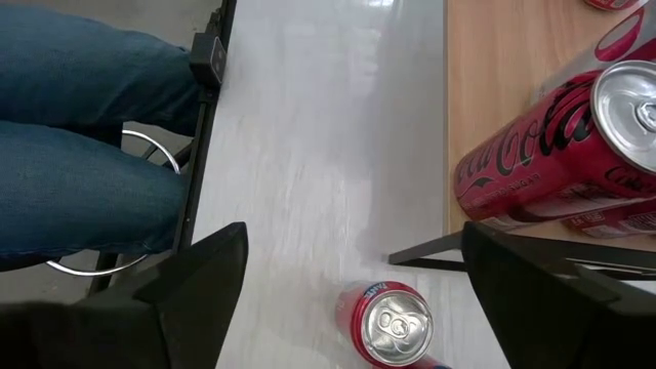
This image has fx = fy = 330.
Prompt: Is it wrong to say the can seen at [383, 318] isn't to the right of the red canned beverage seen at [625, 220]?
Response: No.

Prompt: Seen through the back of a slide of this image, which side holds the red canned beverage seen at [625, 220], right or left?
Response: Left.

